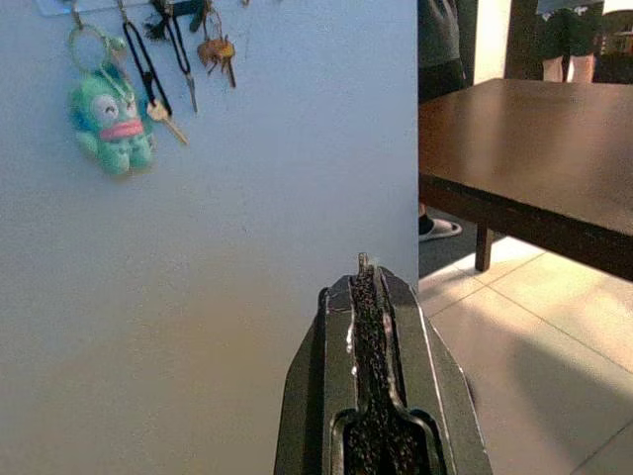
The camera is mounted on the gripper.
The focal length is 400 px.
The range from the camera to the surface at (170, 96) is 428 millimetres.
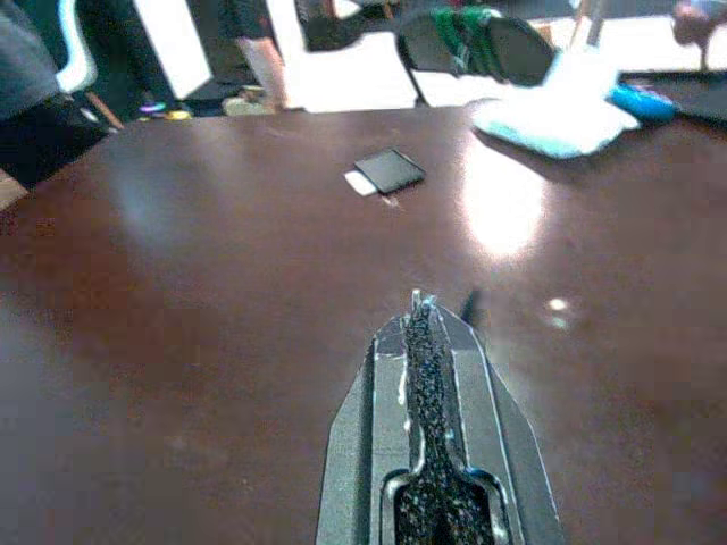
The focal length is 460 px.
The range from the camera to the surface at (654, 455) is 262 millimetres.
